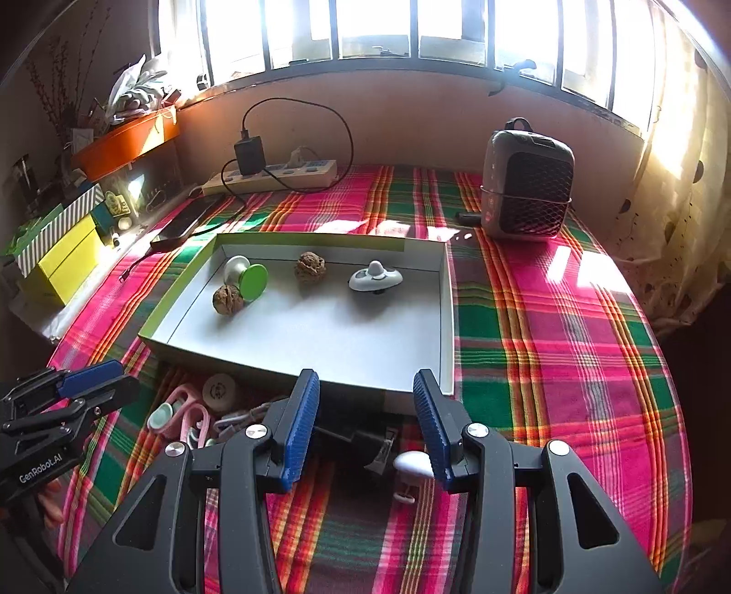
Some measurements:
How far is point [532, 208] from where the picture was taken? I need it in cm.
26 centimeters
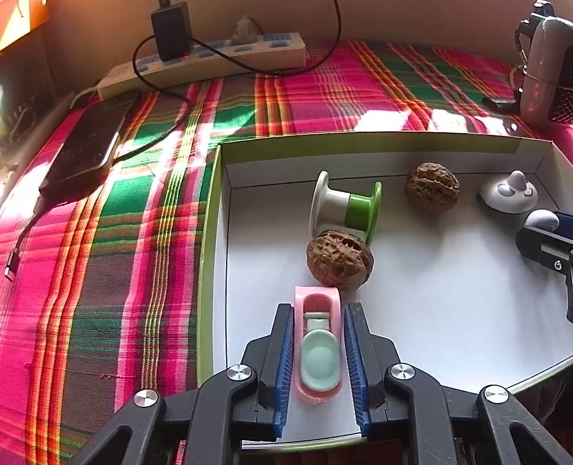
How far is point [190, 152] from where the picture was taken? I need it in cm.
22 centimeters
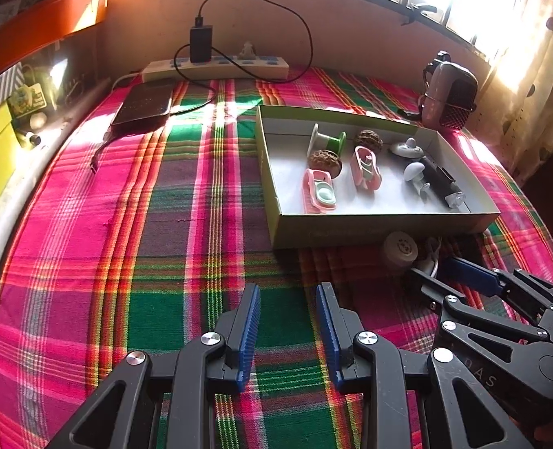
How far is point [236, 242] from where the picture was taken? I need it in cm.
17 centimeters
